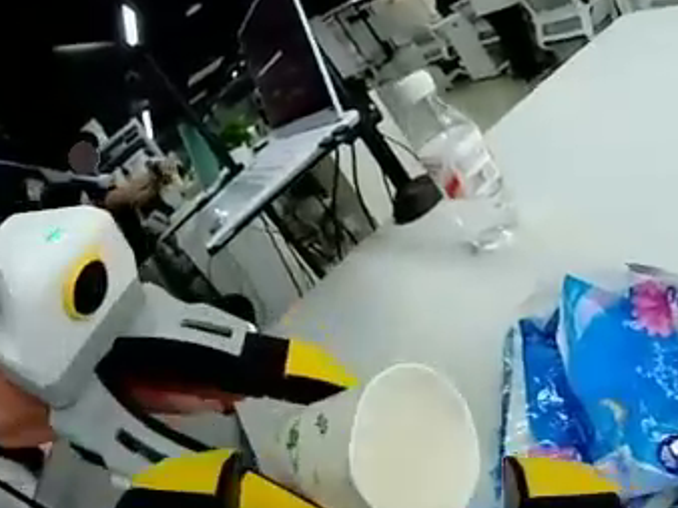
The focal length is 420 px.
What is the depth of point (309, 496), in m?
0.146
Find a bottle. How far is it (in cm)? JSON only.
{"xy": [450, 147], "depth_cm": 34.1}
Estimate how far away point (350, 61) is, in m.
4.921
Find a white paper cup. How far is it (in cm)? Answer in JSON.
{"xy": [388, 448], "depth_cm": 13.4}
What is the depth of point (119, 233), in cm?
15.9
